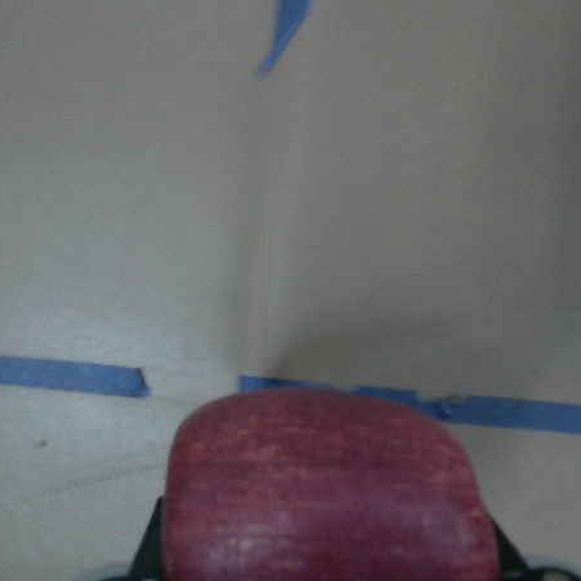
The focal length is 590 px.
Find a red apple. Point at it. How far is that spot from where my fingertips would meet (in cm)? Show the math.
Where the fingertips would meet: pixel (314, 520), depth ≈ 16.0 cm
Red apple: pixel (312, 501), depth ≈ 12.2 cm
Forward = object depth - fingertip depth = 12.2 - 16.0 = -3.8 cm
Right of the fingertips ≈ -0.3 cm
Down from the fingertips ≈ -1.8 cm
Distance = sqrt(forward^2 + right^2 + down^2) = sqrt((-3.8)^2 + (-0.3)^2 + (-1.8)^2) = 4.2 cm
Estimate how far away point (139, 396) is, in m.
0.200
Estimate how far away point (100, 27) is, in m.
0.185
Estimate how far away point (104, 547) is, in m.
0.208
